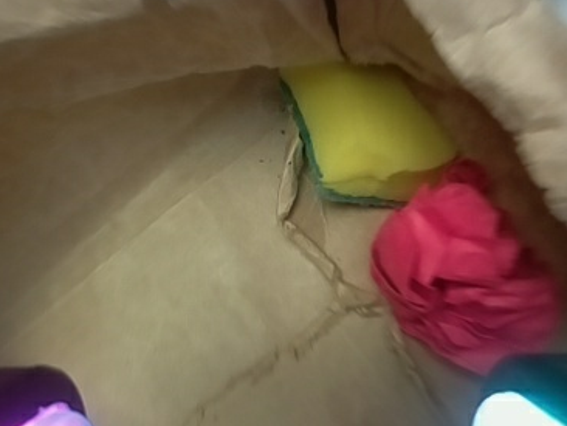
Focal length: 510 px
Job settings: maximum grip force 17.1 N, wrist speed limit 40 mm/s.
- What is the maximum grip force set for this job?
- The maximum grip force is 17.1 N.
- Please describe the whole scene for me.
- The camera looks down into what seems to be a brown paper bag with creased sides and bottom. A yellow and green sponge and a crumpled reddish-pink item lie toward the right side. Two gripper tips show at the lower corners, one lit purple and the other pale cyan.
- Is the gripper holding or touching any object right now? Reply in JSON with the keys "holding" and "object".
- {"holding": false, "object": null}
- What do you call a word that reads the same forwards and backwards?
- A palindrome
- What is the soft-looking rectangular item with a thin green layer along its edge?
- A kitchen sponge
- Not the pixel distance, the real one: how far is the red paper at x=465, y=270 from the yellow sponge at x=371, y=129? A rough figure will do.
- 5cm.
